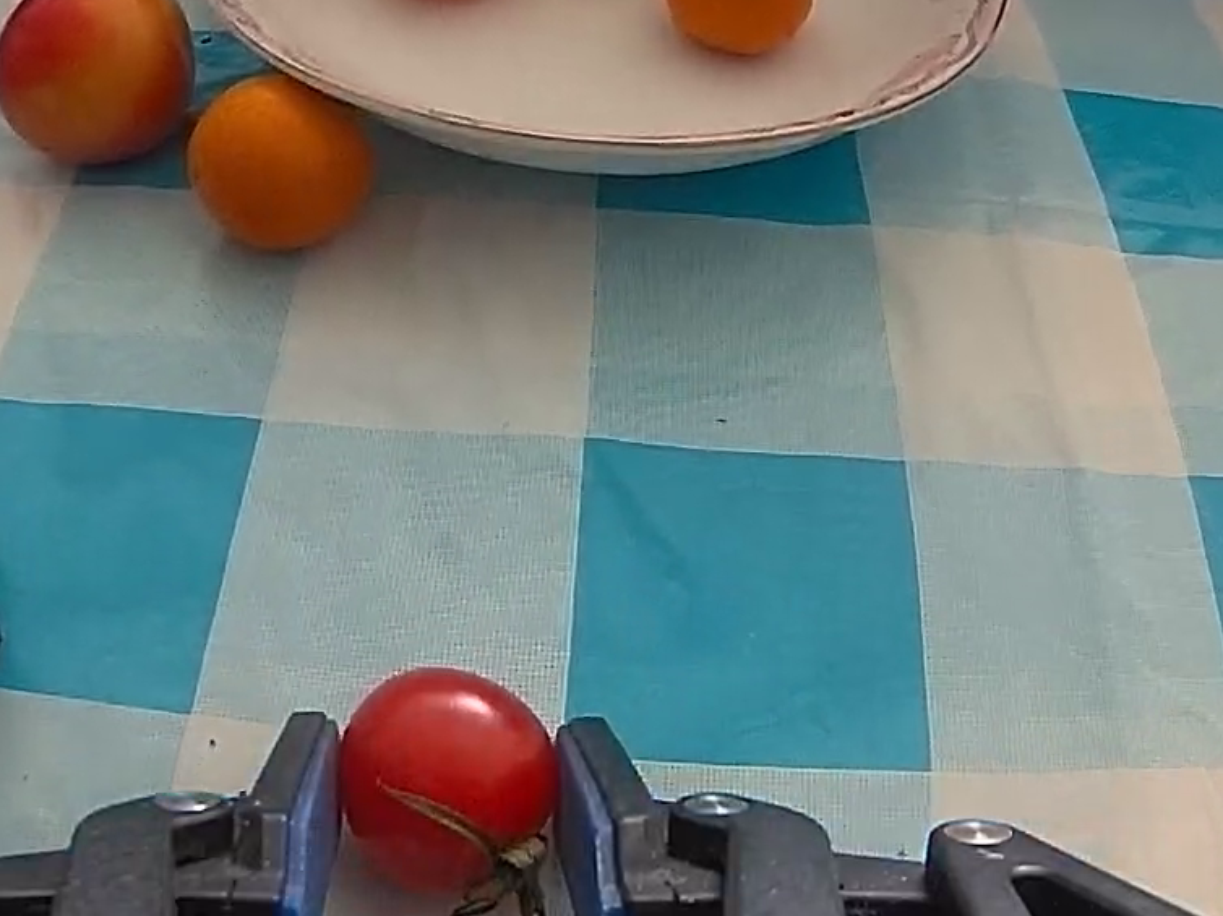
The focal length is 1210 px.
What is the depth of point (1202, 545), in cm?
18.0
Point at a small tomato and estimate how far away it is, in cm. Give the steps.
Pixel: (443, 791)
Edge pixels: (411, 891), (479, 675)
Size in the image = √((479 - 411)² + (891 - 675)²) = 226 px
Physical size ≈ 2.7 cm
Depth = focal length × physical size / size in the image = 1210 × 2.7 / 226 = 14.5 cm
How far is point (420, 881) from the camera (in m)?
0.136
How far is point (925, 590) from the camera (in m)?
0.181
